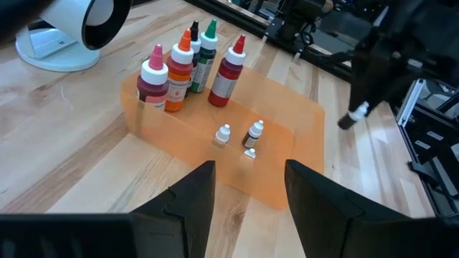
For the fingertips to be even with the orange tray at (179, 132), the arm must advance 14.4 cm.
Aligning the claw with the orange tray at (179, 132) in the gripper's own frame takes 6.7 cm left and 3.3 cm down.
